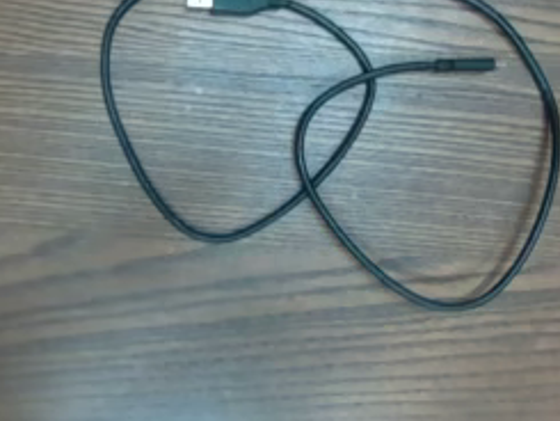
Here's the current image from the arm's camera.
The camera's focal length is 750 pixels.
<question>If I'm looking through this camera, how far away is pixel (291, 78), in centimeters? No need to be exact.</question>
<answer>39 centimeters</answer>
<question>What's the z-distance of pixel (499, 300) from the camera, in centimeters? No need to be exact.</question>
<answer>41 centimeters</answer>
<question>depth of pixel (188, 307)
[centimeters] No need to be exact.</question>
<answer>39 centimeters</answer>
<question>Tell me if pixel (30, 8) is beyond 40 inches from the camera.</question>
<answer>No</answer>
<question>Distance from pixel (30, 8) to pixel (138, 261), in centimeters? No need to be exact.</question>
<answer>14 centimeters</answer>
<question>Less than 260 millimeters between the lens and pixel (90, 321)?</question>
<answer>No</answer>
